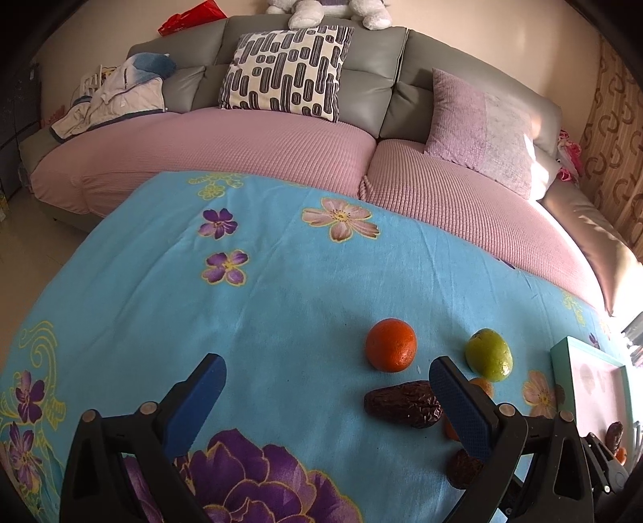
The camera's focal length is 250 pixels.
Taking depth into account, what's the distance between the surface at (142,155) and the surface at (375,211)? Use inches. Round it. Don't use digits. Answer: Twenty-one inches
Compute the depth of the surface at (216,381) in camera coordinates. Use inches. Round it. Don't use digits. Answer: Four inches
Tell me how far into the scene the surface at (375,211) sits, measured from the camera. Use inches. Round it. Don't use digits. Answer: Twelve inches
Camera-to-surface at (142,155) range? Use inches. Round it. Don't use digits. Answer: Fifteen inches
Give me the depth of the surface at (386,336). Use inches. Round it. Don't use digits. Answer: Six inches
